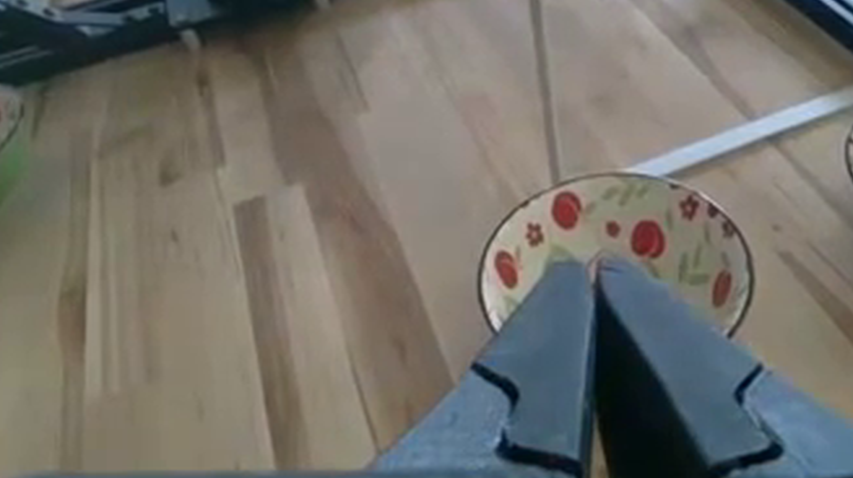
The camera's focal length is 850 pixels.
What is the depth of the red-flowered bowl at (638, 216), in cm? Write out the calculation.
True span ≈ 12.1 cm
Edge pixels: (485, 250), (747, 255)
Span in pixels = √((747 - 485)² + (255 - 250)²) = 262 px
Distance = focal length · true span / span in pixels = 850 · 12.1 / 262 = 39.3 cm
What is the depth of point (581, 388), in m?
0.071
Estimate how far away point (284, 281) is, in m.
0.467
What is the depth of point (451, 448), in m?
0.061
